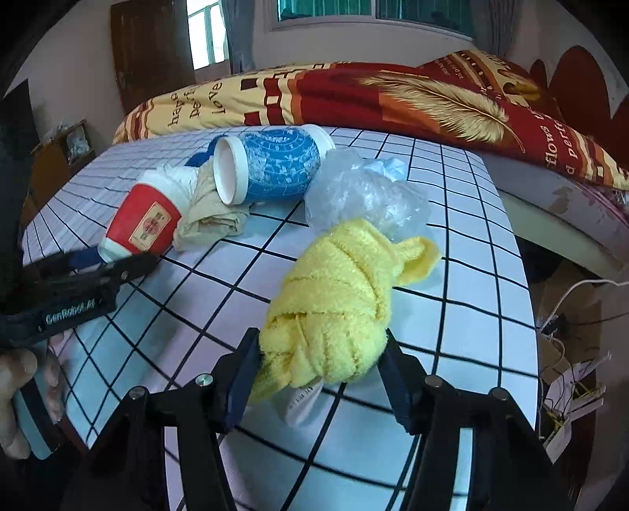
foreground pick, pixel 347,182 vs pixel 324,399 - Pixel 324,399
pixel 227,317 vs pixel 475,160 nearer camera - Pixel 227,317
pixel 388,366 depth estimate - 8.6 cm
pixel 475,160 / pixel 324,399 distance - 40.1 cm
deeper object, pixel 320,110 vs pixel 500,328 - Pixel 320,110
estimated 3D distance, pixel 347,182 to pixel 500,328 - 14.0 cm
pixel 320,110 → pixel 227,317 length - 41.7 cm
